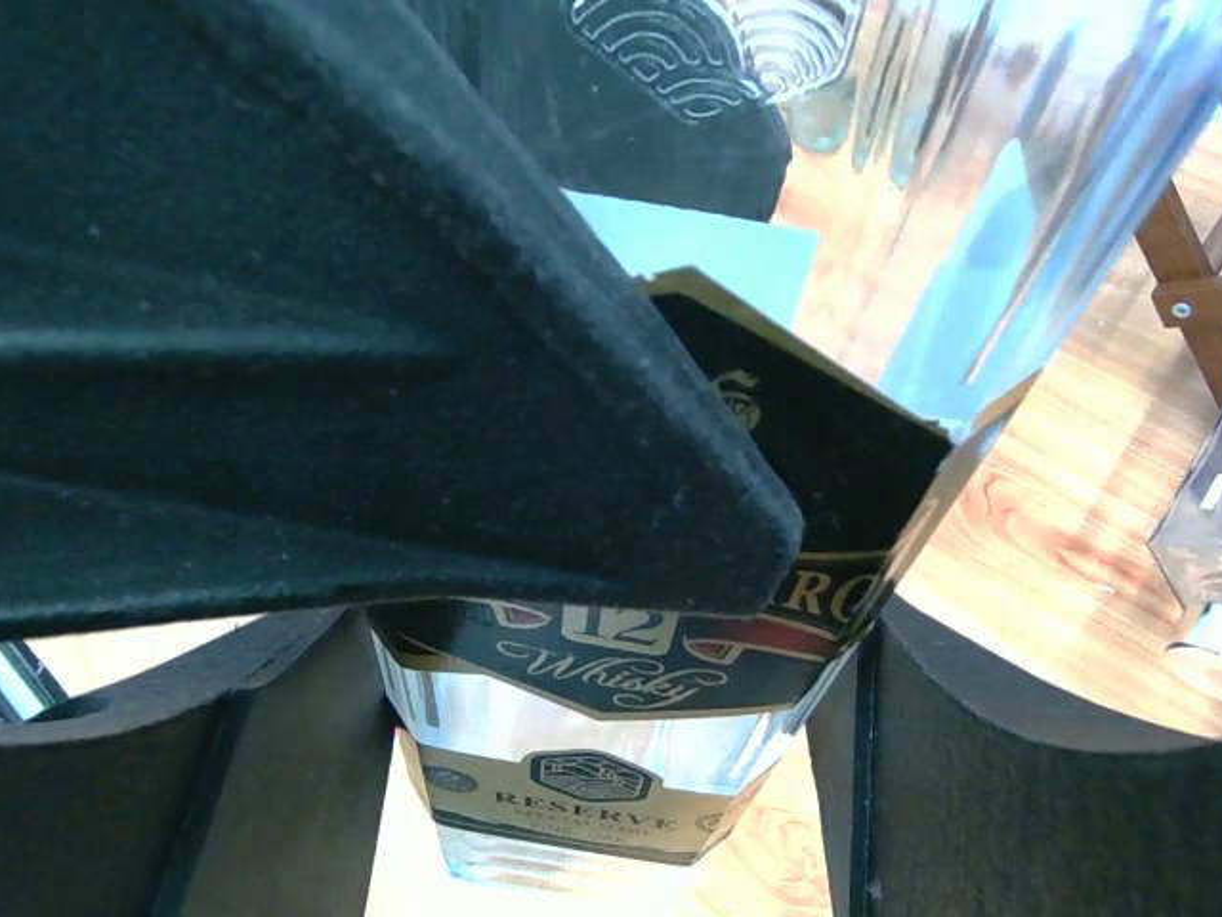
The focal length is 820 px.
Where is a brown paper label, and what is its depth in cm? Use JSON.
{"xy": [573, 801], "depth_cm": 12.5}
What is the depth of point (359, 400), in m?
0.050
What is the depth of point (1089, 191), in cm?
6.1
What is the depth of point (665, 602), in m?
0.069
